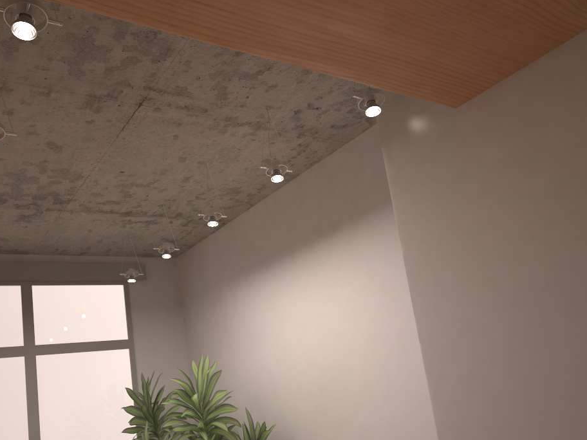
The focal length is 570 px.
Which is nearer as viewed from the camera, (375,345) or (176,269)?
(375,345)

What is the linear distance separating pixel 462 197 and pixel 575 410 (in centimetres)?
96

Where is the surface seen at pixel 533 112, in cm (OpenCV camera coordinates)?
(92, -41, 226)

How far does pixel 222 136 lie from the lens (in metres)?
3.80

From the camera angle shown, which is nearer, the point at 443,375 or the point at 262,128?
the point at 443,375

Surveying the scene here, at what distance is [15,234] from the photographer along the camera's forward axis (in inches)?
195

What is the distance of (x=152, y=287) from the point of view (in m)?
6.18

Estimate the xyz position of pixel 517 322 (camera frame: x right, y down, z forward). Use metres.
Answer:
(0.88, 0.40, 2.23)

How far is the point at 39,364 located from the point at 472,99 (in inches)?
181

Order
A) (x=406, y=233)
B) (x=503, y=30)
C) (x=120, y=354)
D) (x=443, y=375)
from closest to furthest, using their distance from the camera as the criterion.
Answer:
(x=503, y=30)
(x=443, y=375)
(x=406, y=233)
(x=120, y=354)

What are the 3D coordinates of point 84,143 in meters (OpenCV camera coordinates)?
(-1.31, -0.48, 3.60)

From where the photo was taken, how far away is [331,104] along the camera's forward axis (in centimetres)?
363

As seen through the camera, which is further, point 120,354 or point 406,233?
point 120,354

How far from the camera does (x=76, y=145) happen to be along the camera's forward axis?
361 cm

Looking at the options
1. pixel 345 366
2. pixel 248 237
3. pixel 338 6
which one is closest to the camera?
pixel 338 6

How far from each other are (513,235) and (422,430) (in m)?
1.71

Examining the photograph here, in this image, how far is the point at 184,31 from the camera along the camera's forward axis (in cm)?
178

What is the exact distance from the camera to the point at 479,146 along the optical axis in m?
2.45

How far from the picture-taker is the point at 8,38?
2.59 metres

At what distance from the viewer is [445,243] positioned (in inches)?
100

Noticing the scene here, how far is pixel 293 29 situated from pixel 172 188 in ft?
9.31

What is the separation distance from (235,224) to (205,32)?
3712mm

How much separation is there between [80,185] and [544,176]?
321cm
